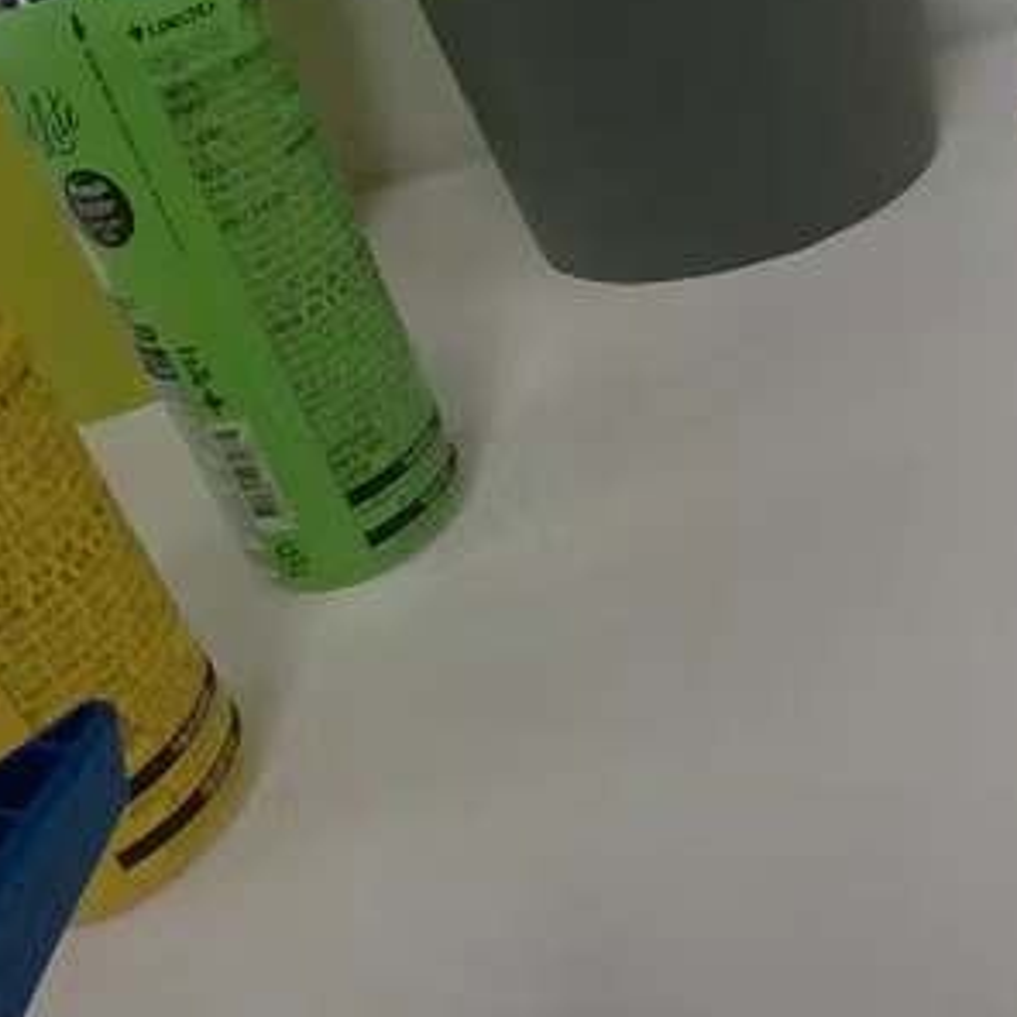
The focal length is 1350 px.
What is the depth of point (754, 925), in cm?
22.8
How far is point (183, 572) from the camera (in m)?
0.382
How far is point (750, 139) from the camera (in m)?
0.429
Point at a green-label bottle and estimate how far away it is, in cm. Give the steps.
Position in the image: (146, 70)
Edge pixels: (77, 222), (299, 106)
Apparent span = √((299 - 77)² + (222 - 106)²) = 250 px
Actual span ≈ 5.7 cm
Depth = focal length × actual span / apparent span = 1350 × 5.7 / 250 = 30.8 cm
